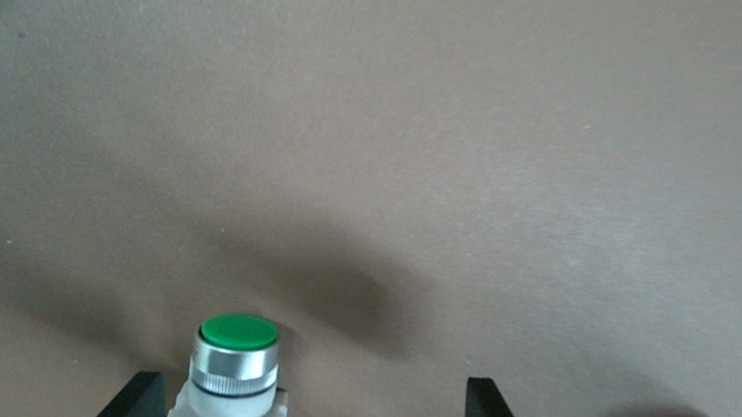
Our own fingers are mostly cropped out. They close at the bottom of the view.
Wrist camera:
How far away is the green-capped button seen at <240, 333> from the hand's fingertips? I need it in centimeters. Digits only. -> 3.4
